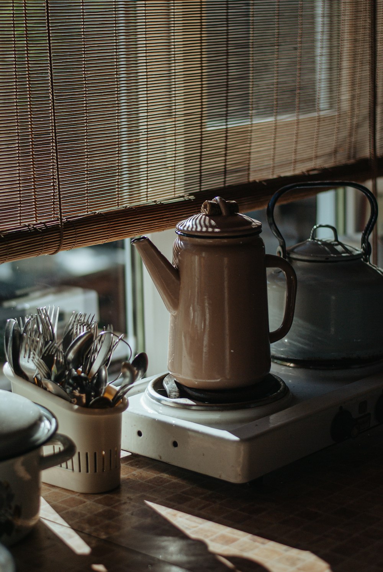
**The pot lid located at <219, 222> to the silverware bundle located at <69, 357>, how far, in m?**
0.248m

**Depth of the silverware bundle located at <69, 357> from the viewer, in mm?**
1286mm

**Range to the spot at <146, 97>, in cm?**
152.9cm

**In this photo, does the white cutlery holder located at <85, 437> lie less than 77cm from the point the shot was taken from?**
nope

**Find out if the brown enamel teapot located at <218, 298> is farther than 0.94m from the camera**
yep

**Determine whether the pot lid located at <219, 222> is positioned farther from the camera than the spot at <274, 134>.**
nope

